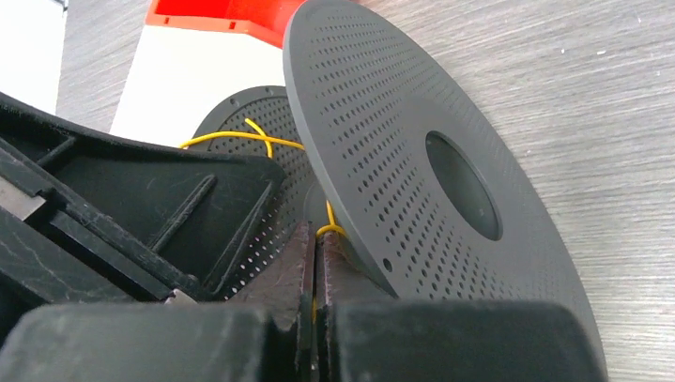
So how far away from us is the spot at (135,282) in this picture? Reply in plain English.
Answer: From the viewpoint of this photo, the spot at (135,282) is 103 mm away.
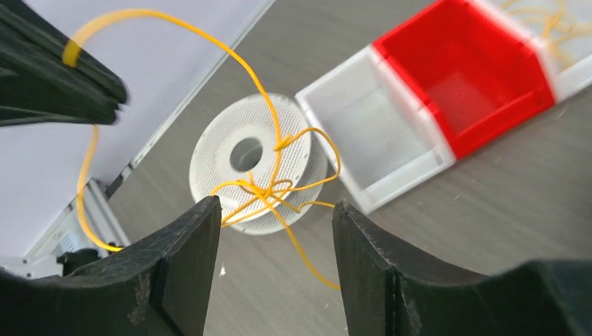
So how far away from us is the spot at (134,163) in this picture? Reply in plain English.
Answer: From the viewpoint of this photo, the spot at (134,163) is 730 mm away.
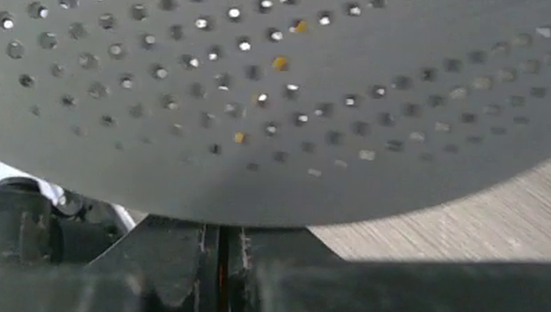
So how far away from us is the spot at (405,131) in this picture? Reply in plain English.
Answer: From the viewpoint of this photo, the spot at (405,131) is 101 mm away.
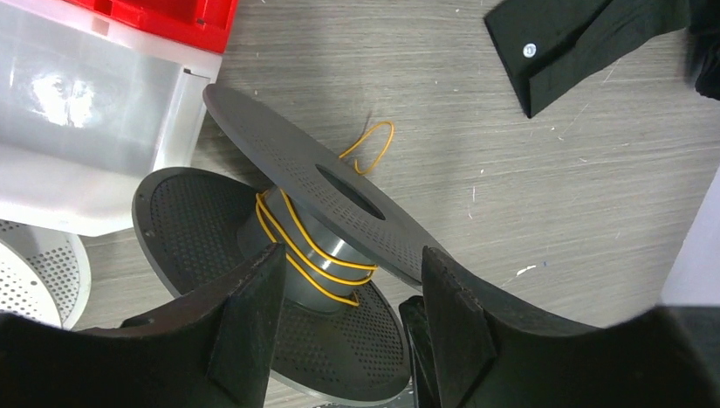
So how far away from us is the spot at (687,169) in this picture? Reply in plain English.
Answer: From the viewpoint of this photo, the spot at (687,169) is 482 mm away.
